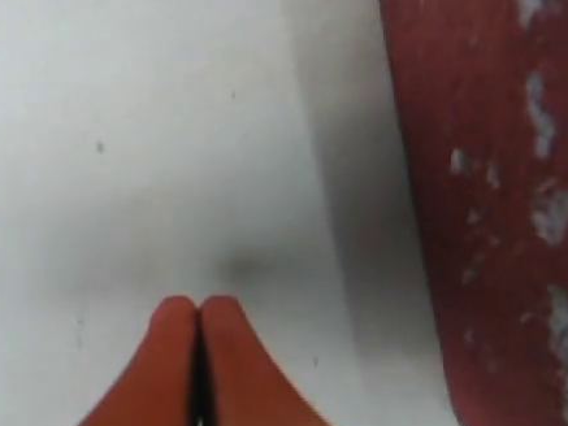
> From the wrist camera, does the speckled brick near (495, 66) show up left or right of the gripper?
Right, as far as I can tell.
